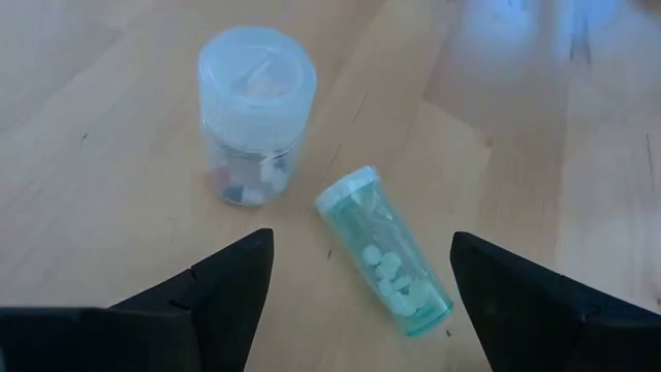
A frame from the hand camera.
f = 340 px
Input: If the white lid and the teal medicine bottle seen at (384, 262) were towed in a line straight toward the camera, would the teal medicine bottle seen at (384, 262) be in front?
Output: no
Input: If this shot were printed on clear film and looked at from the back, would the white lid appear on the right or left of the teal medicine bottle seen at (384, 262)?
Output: right
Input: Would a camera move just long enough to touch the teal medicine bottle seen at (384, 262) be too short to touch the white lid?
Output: no
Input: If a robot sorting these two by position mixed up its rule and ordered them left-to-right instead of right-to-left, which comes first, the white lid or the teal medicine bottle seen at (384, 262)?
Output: the white lid
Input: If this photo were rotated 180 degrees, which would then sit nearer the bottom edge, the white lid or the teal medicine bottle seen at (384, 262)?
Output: the white lid
